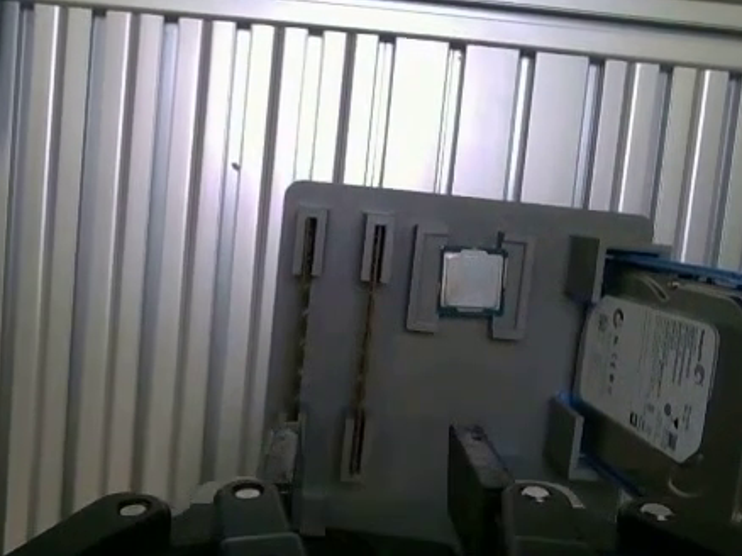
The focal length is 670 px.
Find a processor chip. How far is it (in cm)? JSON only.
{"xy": [470, 282], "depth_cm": 36.2}
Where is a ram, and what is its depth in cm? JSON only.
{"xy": [363, 339], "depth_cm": 37.4}
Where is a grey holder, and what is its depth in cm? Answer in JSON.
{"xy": [459, 385], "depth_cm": 37.8}
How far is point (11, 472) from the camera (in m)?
0.385
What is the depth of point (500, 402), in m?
0.379
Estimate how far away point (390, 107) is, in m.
0.373
